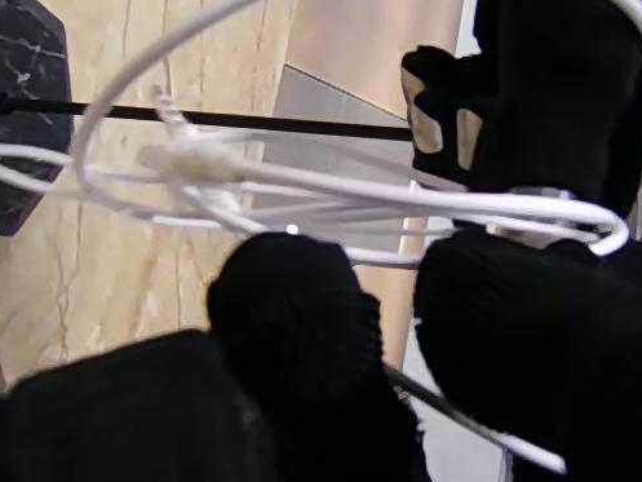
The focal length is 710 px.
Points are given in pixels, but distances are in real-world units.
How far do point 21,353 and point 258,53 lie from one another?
0.307 m

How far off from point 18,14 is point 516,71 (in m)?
0.209

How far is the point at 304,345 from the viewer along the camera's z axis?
0.082 meters

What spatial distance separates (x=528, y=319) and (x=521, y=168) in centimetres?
3.8

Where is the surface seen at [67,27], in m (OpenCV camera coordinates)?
(-0.108, -0.092, 0.317)

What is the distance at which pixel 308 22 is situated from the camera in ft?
2.118

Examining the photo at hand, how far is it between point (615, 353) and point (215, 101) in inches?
16.76

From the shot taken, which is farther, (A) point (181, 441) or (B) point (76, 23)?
(B) point (76, 23)

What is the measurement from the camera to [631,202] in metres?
0.141

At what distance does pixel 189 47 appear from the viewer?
0.430m

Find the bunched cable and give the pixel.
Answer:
(389, 213)

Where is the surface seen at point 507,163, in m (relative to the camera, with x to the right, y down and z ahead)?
(0.031, -0.013, 0.113)

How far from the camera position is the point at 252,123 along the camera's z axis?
23.9 centimetres

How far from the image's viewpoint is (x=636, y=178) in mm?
141

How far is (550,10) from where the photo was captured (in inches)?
4.39

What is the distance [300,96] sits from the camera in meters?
0.615
